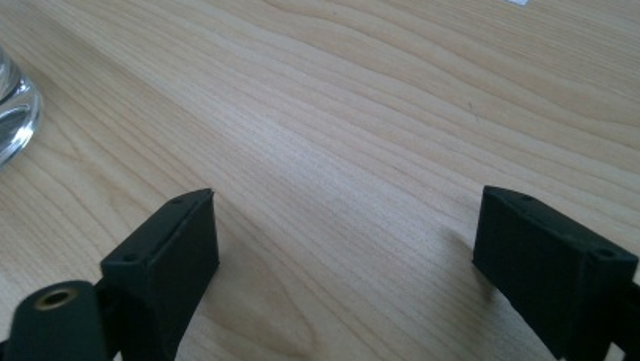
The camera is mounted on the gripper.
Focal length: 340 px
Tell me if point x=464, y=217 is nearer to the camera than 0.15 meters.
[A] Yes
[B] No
A
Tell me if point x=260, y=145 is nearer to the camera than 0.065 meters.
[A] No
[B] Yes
A
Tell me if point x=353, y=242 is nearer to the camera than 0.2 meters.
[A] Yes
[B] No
A
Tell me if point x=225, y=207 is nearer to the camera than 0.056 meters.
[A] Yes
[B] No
B
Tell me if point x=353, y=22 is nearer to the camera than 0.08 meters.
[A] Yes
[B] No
B
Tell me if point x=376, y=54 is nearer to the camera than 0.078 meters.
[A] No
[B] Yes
A
